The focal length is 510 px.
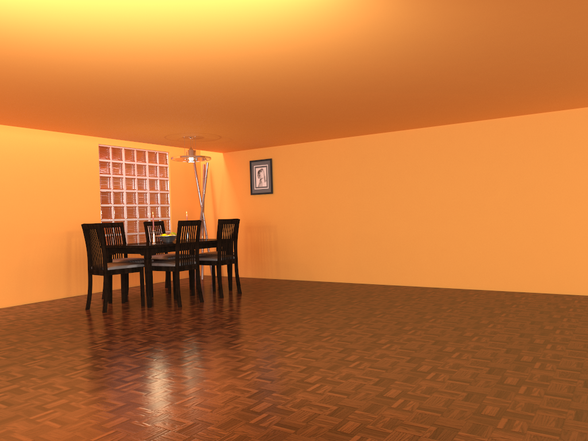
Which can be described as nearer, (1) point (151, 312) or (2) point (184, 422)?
(2) point (184, 422)

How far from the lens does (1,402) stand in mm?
2321

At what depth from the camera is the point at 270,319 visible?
4015 millimetres

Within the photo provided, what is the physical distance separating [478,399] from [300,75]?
216cm

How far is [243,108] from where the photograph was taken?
4234mm

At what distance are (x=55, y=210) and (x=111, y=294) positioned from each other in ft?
3.92

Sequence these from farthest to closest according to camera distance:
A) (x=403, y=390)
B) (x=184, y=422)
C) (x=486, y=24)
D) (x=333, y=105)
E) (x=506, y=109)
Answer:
1. (x=506, y=109)
2. (x=333, y=105)
3. (x=486, y=24)
4. (x=403, y=390)
5. (x=184, y=422)

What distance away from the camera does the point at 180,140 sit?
19.2ft

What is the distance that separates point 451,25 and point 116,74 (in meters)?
1.97

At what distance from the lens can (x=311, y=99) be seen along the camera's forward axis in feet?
13.0

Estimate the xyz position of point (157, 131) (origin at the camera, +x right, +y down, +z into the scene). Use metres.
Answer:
(-1.40, -0.91, 5.20)

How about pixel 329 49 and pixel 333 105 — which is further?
pixel 333 105

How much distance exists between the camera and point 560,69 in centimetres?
334

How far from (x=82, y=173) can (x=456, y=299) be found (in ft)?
13.8

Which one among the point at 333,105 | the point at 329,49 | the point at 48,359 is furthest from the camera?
the point at 333,105

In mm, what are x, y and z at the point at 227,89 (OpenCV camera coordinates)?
(-472, -921, 3590)

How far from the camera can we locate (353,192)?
5955mm

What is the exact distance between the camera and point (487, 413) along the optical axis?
2.03 meters

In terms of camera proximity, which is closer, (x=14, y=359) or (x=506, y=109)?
(x=14, y=359)

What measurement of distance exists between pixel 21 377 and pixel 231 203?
447 centimetres

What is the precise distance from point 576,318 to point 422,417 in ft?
7.58

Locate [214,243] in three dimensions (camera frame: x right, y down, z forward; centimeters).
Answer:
(-85, 25, 547)

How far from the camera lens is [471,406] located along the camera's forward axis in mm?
2102
